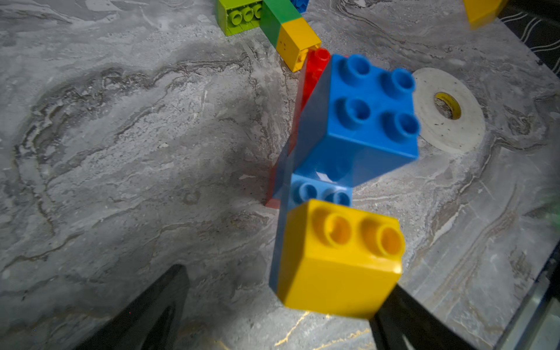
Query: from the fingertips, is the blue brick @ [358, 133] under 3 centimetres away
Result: no
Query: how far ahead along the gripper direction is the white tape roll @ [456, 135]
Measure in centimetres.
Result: 17.4 centimetres
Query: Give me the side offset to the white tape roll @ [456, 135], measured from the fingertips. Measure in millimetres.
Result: 228 millimetres right
